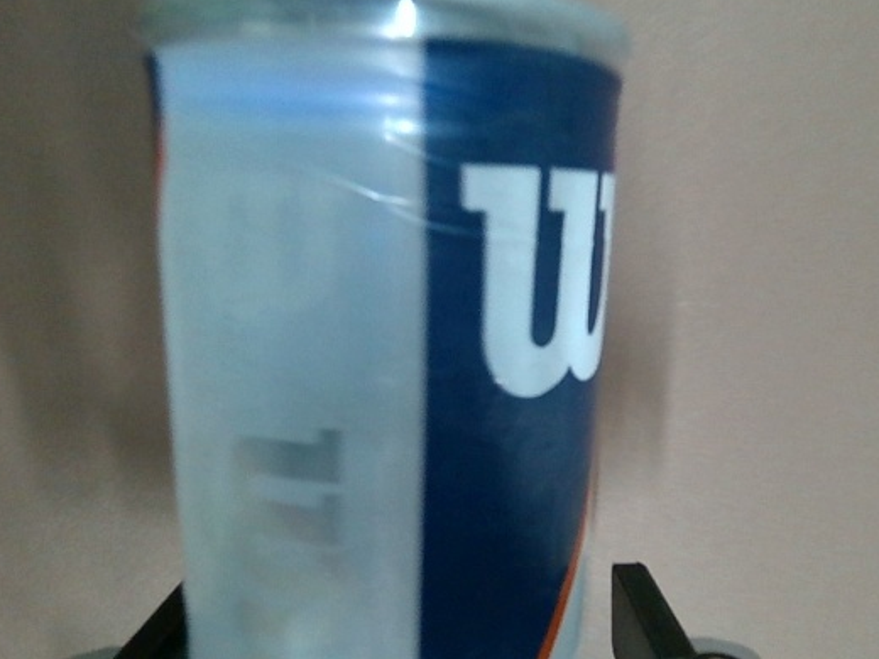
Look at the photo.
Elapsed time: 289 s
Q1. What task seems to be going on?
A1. Grasping the clear container

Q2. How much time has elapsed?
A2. 289 seconds

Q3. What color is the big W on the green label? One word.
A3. Blue-labelled

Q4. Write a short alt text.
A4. A clear container with a dark blue label and a white W stands between two black gripper fingers.

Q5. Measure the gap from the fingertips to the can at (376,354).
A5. 3.4 in

